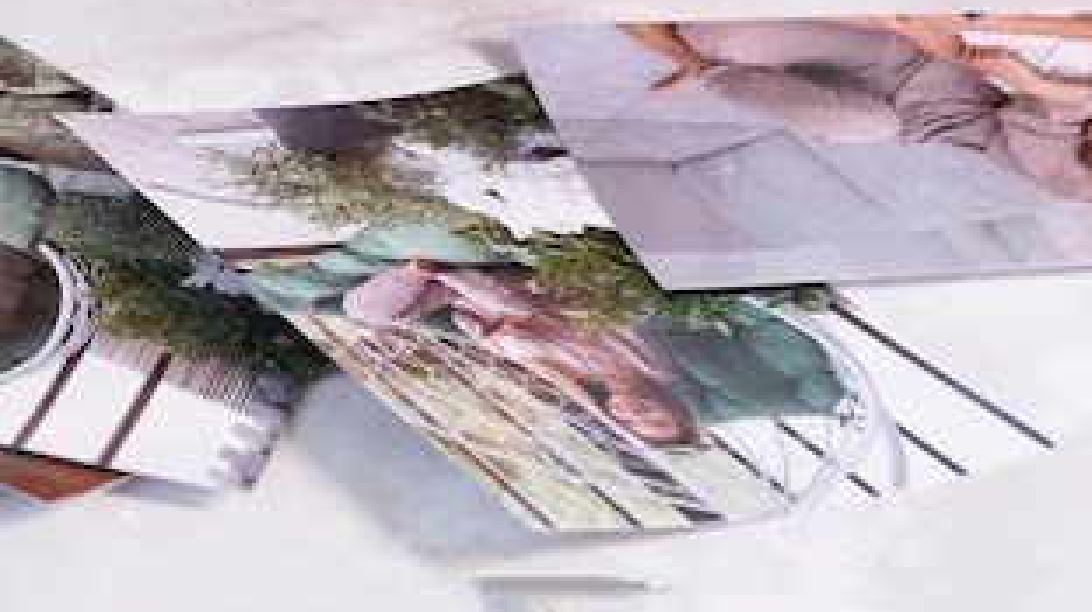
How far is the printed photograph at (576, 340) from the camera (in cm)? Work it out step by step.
Opposite edges: (70, 121), (1040, 450)
True size ≈ 17.2 cm
Apparent size = √((1040 − 70)² + (450 − 121)²) = 1024 px
Focal length ≈ 5470 px
Depth = focal length × true size / apparent size = 5470 × 17.2 / 1024 = 91.9 cm
